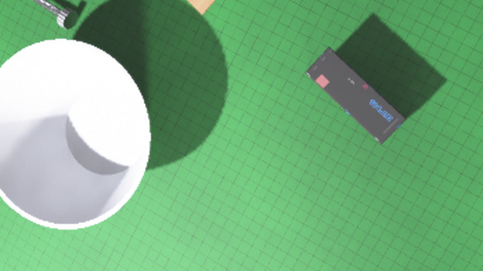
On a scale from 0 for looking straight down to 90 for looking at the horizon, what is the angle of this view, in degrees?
15°

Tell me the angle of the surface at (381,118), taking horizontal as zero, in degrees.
0°

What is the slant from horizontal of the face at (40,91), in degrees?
63°

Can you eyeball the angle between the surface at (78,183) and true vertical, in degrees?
28°

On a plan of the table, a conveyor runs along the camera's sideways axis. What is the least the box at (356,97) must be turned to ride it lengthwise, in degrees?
43°

